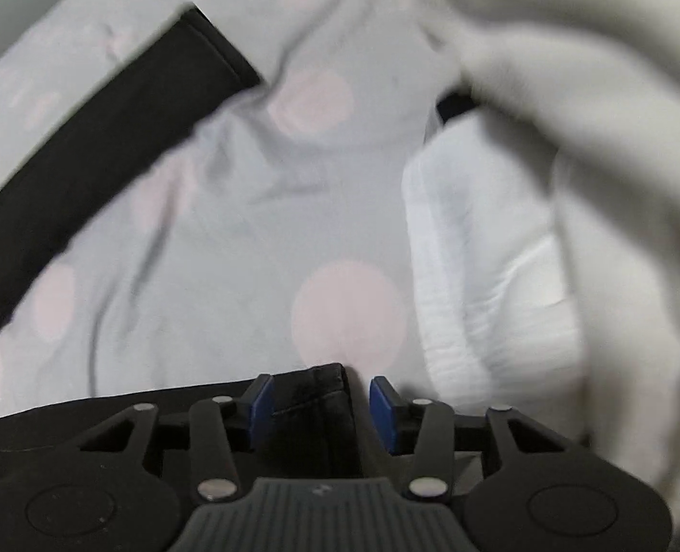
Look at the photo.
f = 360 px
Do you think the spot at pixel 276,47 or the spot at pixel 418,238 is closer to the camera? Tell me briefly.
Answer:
Should be the spot at pixel 418,238.
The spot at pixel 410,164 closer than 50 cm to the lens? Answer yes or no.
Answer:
Yes.
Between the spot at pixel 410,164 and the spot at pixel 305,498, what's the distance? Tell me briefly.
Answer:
That's roughly 21.3 cm.
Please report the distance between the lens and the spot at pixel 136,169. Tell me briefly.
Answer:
Estimated at 25.2 cm.
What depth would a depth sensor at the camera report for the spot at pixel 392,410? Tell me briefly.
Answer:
9.8 cm, roughly.
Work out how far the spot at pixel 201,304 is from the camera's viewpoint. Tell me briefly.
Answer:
I'd say 22.1 cm.
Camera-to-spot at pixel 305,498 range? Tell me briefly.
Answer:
5.2 cm, roughly.
